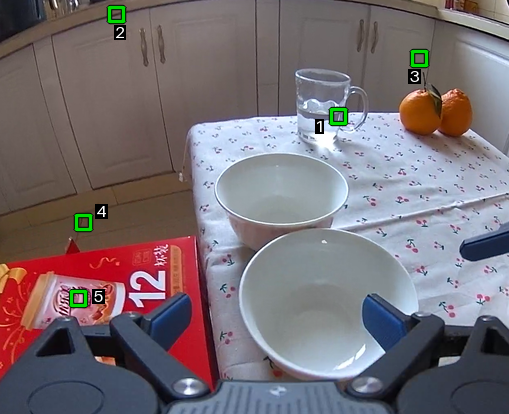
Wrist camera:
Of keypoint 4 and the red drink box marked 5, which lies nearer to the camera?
the red drink box marked 5

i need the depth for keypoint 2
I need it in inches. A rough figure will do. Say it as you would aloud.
thirty-two inches

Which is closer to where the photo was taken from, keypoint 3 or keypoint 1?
keypoint 1

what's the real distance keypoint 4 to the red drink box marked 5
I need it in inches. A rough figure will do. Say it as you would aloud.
forty-three inches

